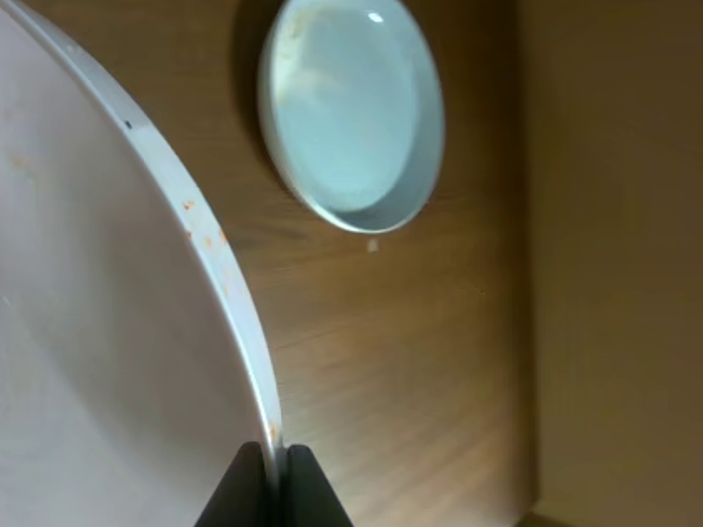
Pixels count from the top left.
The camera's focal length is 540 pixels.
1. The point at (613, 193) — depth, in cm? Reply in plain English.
Estimated at 61.6 centimetres.
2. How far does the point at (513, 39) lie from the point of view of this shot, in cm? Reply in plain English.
Roughly 63.8 centimetres.
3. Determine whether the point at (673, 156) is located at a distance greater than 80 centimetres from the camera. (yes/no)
No
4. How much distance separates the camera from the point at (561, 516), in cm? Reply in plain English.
It's 70.0 centimetres away.
